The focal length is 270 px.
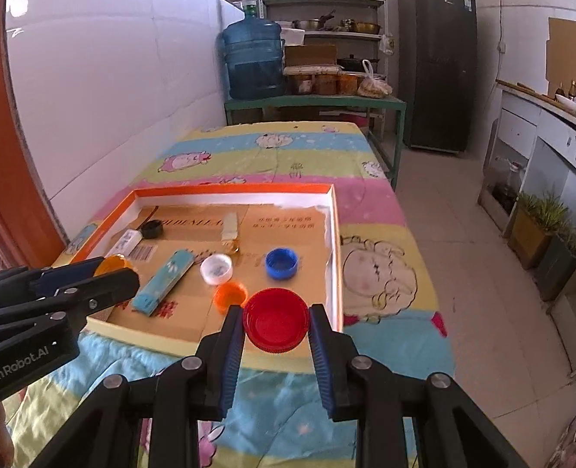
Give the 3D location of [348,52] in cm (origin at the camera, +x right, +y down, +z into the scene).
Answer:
(54.6, -158.7, 188.1)

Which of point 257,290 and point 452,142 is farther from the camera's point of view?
point 452,142

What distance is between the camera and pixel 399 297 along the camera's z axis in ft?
0.74

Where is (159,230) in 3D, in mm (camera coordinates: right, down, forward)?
(-160, -5, 304)

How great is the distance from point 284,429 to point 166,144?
0.70m

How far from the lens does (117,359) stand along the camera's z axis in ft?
0.58

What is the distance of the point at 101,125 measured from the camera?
1.251ft

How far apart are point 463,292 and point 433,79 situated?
166.1 centimetres

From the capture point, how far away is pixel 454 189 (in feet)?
4.75

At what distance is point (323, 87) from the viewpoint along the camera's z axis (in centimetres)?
106.6

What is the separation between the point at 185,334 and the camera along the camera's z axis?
7.99 inches

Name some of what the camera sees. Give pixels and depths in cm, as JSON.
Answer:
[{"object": "soft cartoon blanket", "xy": [281, 149], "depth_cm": 53.3}, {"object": "round red plastic cap", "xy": [276, 322], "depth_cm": 11.9}, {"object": "long light-blue carton", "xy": [164, 281], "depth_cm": 23.5}, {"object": "white cap", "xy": [216, 269], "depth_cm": 24.8}, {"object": "blue cap", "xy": [281, 262], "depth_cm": 25.8}, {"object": "small orange cap", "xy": [230, 294], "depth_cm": 22.8}]

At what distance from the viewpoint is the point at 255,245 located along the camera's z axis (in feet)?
0.93

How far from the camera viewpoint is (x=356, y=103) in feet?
3.37

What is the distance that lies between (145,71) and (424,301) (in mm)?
710

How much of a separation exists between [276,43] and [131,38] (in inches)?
29.31

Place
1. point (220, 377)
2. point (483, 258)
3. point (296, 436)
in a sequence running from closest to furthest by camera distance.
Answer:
1. point (220, 377)
2. point (296, 436)
3. point (483, 258)

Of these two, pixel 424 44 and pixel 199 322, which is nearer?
pixel 199 322
